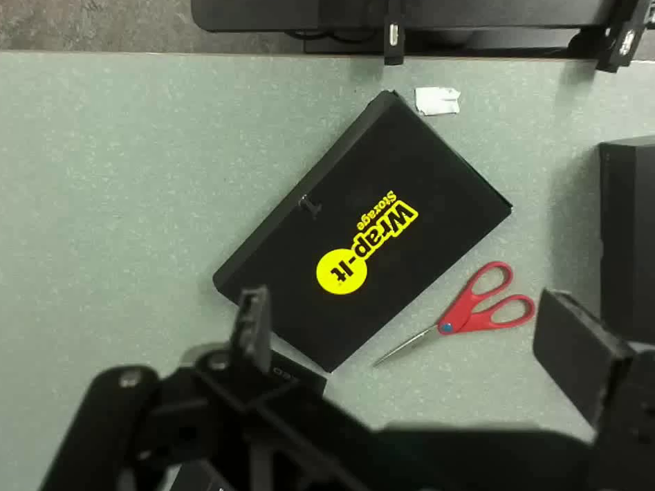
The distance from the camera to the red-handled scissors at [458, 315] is 54.3 cm.
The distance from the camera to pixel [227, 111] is 53.1 cm.
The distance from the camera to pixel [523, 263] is 52.3 cm.
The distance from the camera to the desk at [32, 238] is 60.4 cm.
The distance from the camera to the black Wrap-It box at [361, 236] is 50.1 cm.
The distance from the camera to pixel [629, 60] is 44.4 cm.
